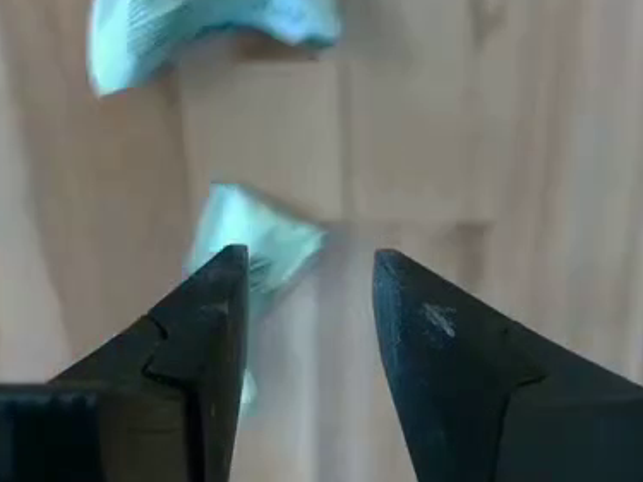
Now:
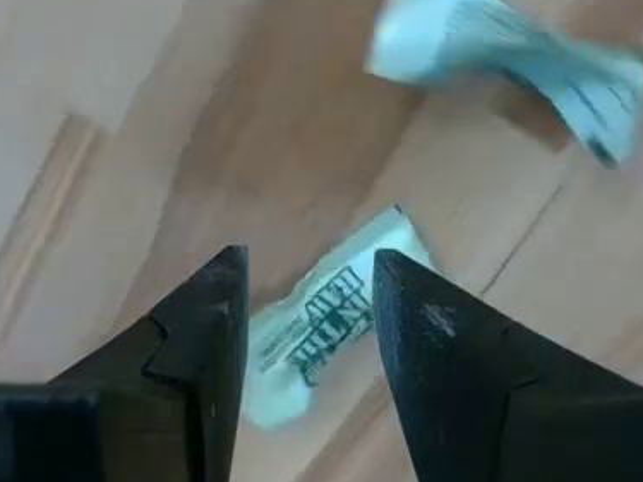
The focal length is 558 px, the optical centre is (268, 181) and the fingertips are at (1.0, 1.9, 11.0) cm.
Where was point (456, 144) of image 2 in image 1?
[229, 103]
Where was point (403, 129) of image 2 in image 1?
[180, 114]
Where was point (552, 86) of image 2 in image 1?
[251, 13]
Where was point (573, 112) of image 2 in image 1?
[282, 25]
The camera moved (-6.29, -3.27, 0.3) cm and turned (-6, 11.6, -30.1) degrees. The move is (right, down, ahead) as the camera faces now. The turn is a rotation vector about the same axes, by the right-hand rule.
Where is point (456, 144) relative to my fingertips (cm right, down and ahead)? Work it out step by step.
Same point in image 1: (229, 103)
Lens distortion: small
With the camera's turn undone = (229, 103) rotated by (6, -11.6, 30.1) degrees = (178, 2)
Parallax in x = 178 - 456 = -278 px
Pixels from centre = 178 - 268 = -90 px
Depth = (focal length * move right - pixels from centre * move ahead) / parallax = (558 * (-6.29) - (-90) * 0.3) / (-278) = (-3509.82 - (-27)) / (-278) = -3482.82 / (-278) = 12.5 cm
Right of the camera = (x - centre x) * depth / focal length = (456 - 268) * 12.5 / 558 = 4.2 cm
Down from the camera = (y - centre y) * depth / focal length = (144 - 181) * 12.5 / 558 = -0.8 cm
From the fingertips = (right, down, depth) - fingertips = (4.2, -0.8, 12.5) - (1.0, 1.9, 11.0) = (3.2, -2.7, 1.5) cm
Would the fingertips close on that exact spot? no
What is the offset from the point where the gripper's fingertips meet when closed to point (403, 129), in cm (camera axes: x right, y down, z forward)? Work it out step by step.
Same point in image 1: (180, 114)
Lens distortion: small
With the camera's turn undone = (180, 114) rotated by (6, -11.6, 30.1) degrees = (126, -17)
Parallax in x = 126 - 403 = -277 px
Pixels from centre = 126 - 268 = -142 px
Depth = (focal length * move right - pixels from centre * move ahead) / parallax = (558 * (-6.29) - (-142) * 0.3) / (-277) = (-3509.82 - (-42.6)) / (-277) = -3467.22 / (-277) = 12.5 cm
Right of the camera = (x - centre x) * depth / focal length = (403 - 268) * 12.5 / 558 = 3.0 cm
Down from the camera = (y - centre y) * depth / focal length = (129 - 181) * 12.5 / 558 = -1.2 cm
From the fingertips = (right, down, depth) - fingertips = (3.0, -1.2, 12.5) - (1.0, 1.9, 11.0) = (2.0, -3.1, 1.5) cm
Would the fingertips close on that exact spot? no
